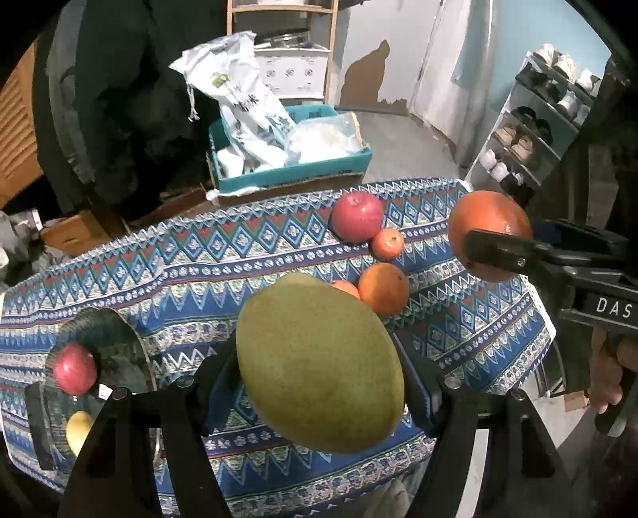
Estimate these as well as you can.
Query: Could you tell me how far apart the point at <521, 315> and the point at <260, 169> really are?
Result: 59.3 centimeters.
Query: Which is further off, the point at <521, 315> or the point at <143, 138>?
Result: The point at <143, 138>.
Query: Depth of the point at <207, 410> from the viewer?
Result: 6.3 centimeters.
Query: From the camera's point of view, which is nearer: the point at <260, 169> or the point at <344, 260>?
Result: The point at <344, 260>.
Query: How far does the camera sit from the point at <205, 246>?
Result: 30.7 centimeters.
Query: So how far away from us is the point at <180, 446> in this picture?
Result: 4.4 centimeters.
